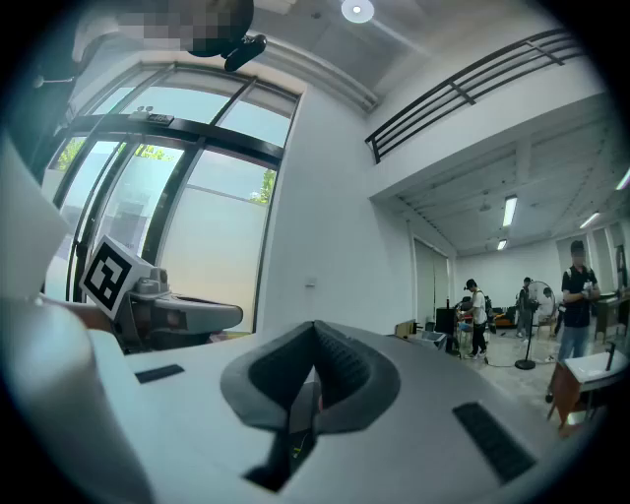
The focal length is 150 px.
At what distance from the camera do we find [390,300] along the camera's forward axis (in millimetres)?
1760

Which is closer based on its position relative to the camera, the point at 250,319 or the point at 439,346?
the point at 250,319

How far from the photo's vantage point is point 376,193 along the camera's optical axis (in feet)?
5.772

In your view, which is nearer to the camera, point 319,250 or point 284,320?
point 284,320

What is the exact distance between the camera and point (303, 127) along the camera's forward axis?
4.961 ft

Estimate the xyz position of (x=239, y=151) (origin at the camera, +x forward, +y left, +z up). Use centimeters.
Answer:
(135.6, 83.8, 110.2)

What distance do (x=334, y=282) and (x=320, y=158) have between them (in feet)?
4.451

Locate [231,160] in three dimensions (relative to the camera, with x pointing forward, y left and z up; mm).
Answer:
(1331, 900, 967)

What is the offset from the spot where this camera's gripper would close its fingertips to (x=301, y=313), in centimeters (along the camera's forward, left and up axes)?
(100.8, 10.1, -44.5)

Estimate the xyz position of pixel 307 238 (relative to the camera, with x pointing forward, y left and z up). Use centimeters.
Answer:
(126.3, 6.7, 10.2)

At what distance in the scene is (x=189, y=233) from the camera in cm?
104.3

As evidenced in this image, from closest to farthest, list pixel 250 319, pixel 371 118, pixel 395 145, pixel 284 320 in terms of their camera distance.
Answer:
pixel 284 320, pixel 250 319, pixel 395 145, pixel 371 118

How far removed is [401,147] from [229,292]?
2.690 metres

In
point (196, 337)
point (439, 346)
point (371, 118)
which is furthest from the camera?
point (371, 118)

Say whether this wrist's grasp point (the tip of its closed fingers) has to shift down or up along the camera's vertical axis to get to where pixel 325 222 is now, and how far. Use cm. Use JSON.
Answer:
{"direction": "up", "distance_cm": 31.7}

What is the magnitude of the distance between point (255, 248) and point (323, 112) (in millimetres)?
2283

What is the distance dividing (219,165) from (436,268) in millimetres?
4996

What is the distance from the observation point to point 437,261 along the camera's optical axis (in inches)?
137.58

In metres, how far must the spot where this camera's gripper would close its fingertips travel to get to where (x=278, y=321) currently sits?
1.046

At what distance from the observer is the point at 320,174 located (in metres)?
1.486

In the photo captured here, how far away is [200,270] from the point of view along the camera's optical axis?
3.459 feet

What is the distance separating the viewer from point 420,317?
2.563m

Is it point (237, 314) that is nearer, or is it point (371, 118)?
point (237, 314)

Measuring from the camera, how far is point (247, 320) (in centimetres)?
117.2

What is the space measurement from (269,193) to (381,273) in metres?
1.605

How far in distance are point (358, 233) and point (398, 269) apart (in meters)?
0.918

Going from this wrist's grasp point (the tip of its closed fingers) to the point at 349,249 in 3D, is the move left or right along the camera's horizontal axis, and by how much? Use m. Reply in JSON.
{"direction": "right", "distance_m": 0.364}
